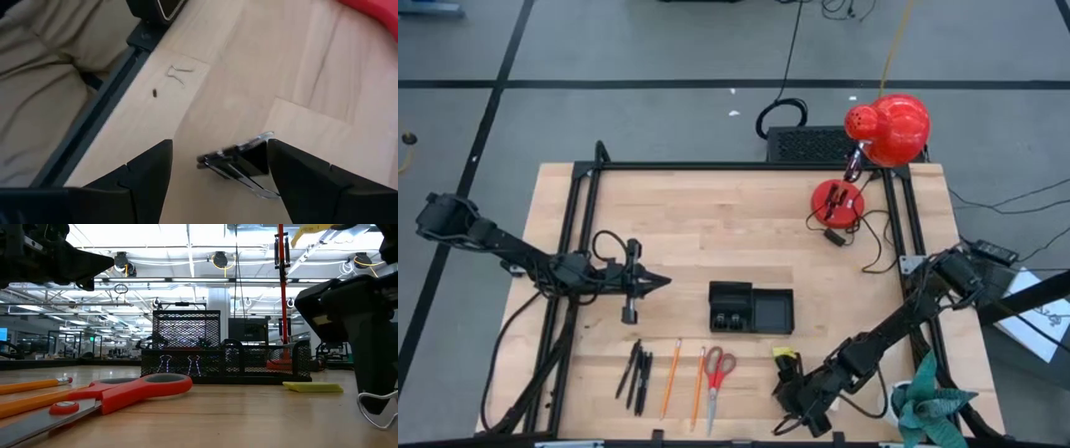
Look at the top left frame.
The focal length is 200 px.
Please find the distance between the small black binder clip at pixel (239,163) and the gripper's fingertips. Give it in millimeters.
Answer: 14 millimeters
